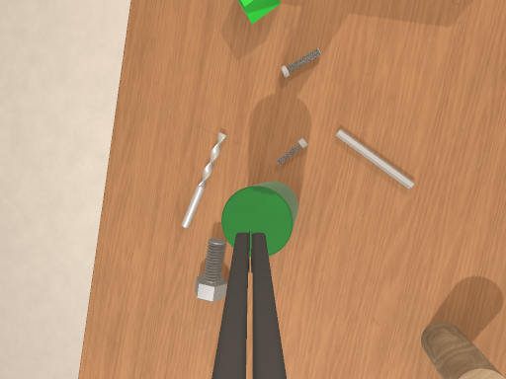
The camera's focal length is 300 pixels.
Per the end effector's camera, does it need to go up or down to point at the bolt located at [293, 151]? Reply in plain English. Going by the hand-eye camera, the hand must shift toward the bolt located at [293, 151] up.
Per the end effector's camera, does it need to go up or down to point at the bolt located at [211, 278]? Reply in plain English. Going by the hand-eye camera, the hand must shift toward the bolt located at [211, 278] down.
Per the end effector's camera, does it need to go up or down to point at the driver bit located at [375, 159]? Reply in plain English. Going by the hand-eye camera, the hand must shift toward the driver bit located at [375, 159] up.
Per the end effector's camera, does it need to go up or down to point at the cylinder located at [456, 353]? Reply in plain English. Going by the hand-eye camera, the hand must shift toward the cylinder located at [456, 353] down.
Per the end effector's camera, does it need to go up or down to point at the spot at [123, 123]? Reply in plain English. Going by the hand-eye camera, the hand must shift toward the spot at [123, 123] up.
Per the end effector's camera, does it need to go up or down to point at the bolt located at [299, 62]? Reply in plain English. Going by the hand-eye camera, the hand must shift toward the bolt located at [299, 62] up.
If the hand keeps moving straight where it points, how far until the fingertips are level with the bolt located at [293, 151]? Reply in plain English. The axial distance from the jaws to the bolt located at [293, 151] is 111 millimeters.
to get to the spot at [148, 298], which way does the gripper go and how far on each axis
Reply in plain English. The move that takes the tool tip to the spot at [148, 298], in its own frame, is 103 millimeters left, 133 millimeters down and 90 millimeters forward.
